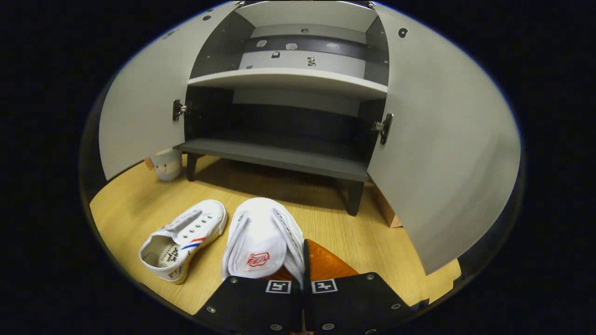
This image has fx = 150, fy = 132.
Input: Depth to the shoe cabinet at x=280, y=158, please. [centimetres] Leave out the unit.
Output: 29.4
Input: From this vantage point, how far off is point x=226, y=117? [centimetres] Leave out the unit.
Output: 46.9
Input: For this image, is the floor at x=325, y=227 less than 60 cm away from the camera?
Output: Yes
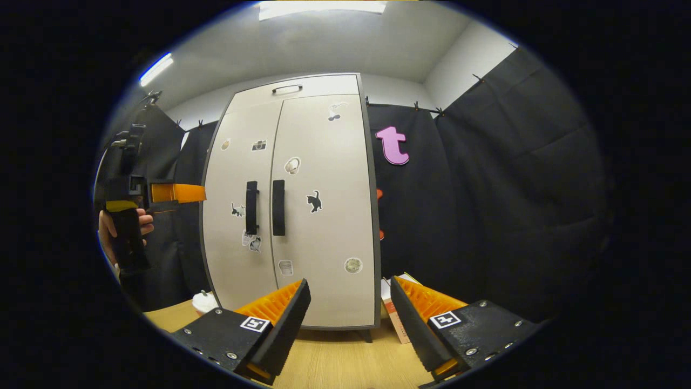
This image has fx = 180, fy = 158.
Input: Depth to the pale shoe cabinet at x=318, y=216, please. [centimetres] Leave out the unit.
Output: 40.6
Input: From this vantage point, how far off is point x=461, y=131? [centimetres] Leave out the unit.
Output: 81.7
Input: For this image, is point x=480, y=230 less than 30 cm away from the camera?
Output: No
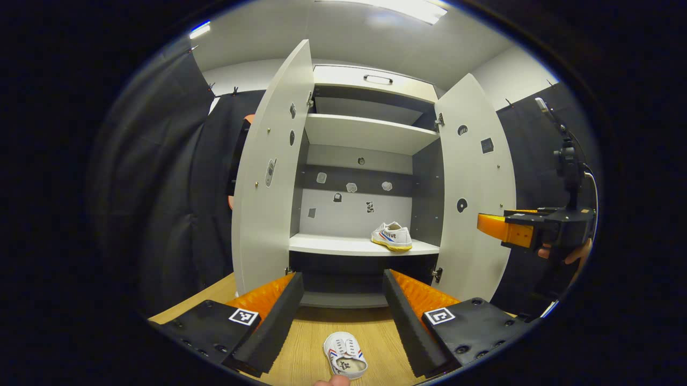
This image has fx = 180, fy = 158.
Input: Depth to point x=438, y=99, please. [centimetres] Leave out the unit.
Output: 47.8
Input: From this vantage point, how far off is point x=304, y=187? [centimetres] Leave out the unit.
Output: 71.5
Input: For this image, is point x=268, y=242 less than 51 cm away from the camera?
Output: Yes
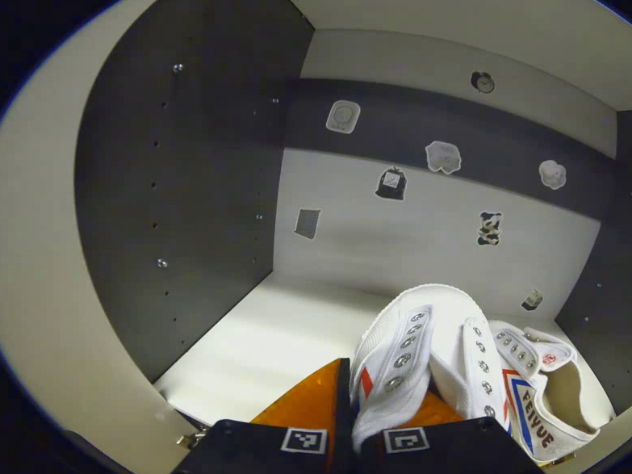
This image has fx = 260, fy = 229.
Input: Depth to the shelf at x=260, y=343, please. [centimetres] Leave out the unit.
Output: 24.9
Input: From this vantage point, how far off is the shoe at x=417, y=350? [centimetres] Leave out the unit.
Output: 10.1
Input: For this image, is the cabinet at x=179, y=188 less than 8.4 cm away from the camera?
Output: No
